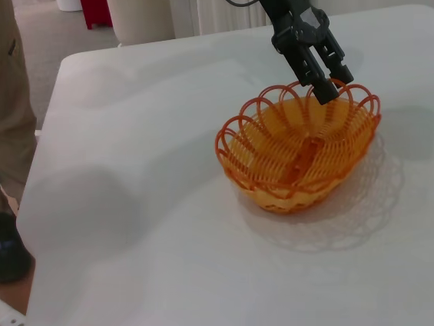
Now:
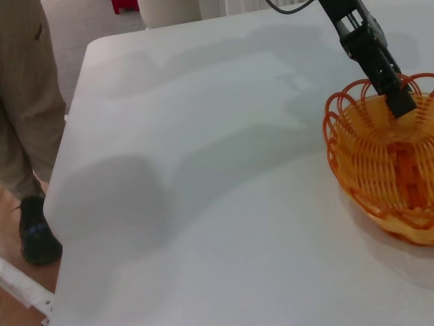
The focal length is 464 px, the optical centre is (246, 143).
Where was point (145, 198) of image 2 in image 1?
[117, 209]
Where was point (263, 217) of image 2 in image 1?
[232, 227]
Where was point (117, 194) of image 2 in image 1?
[89, 205]
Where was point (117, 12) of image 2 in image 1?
[89, 28]
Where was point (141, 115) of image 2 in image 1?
[114, 129]
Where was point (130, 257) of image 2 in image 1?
[102, 266]
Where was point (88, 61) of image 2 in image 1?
[61, 76]
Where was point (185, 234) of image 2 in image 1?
[156, 244]
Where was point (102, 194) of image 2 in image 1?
[74, 205]
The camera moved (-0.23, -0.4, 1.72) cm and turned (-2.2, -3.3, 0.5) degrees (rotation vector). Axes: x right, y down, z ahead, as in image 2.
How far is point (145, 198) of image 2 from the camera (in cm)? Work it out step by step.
Same point in image 1: (117, 209)
Lens distortion: small
Corrected for the turn = (117, 209) rotated by (2.2, 3.3, -0.5) degrees = (146, 191)
Parallax in y = 191 − 198 = -7 px, too small to triangulate
Estimated depth ≈ 38.2 cm
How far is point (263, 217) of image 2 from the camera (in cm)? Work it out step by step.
Same point in image 1: (232, 227)
Lens distortion: small
Corrected for the turn = (232, 227) rotated by (2.2, 3.3, -0.5) degrees = (259, 209)
Parallax in y = 209 − 217 = -8 px, too small to triangulate
Estimated depth ≈ 34.7 cm
